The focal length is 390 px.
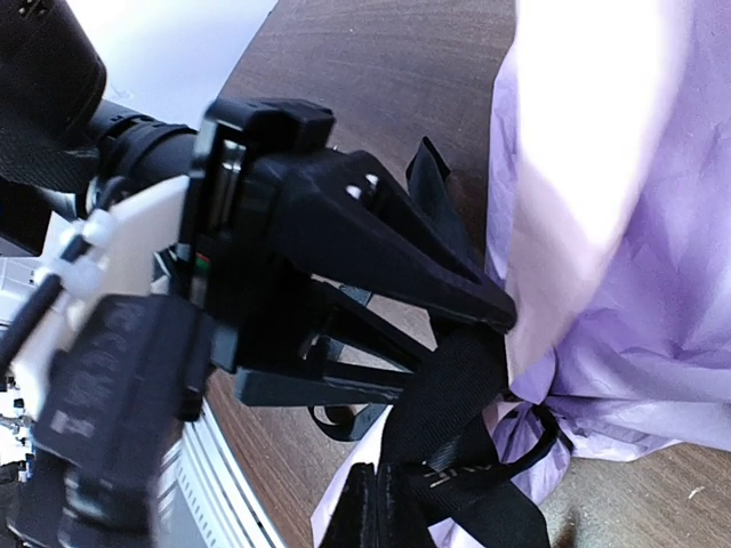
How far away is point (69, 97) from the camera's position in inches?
3.37

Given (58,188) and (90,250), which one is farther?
(58,188)

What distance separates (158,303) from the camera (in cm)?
6.5

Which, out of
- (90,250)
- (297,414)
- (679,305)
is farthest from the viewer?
(297,414)

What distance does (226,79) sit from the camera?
55.4 cm

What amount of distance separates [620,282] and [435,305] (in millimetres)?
65

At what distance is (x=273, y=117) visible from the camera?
93 millimetres

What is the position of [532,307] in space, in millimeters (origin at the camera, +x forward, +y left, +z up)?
(121, -54, -12)

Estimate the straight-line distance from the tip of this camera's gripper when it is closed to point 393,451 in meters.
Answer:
0.009

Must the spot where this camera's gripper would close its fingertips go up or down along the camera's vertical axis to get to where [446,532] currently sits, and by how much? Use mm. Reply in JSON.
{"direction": "down", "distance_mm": 45}

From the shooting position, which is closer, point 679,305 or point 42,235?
point 679,305

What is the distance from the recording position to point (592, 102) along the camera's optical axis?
9.9 cm

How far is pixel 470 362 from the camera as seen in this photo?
0.111 meters

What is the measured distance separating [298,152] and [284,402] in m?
0.080

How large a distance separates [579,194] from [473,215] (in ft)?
0.387

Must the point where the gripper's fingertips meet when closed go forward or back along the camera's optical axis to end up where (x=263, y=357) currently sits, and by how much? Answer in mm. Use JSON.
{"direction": "forward", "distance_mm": 26}

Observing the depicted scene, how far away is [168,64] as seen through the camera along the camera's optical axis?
50.5 cm

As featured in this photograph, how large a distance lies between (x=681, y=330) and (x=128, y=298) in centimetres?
14.3

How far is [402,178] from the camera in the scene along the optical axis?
266mm

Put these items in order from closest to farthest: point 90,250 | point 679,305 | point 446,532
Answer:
point 90,250
point 679,305
point 446,532

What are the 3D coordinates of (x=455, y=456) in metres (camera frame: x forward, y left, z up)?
(0.098, -0.023, -0.052)

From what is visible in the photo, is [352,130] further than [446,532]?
Yes

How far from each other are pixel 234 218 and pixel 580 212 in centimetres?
10.3

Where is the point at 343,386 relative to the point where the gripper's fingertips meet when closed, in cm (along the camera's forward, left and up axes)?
(2.8, 1.1, 1.8)

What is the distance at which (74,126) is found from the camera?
0.094 meters

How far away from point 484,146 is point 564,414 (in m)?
0.169

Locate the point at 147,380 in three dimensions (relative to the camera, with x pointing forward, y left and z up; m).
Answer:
(0.050, 0.034, -0.017)
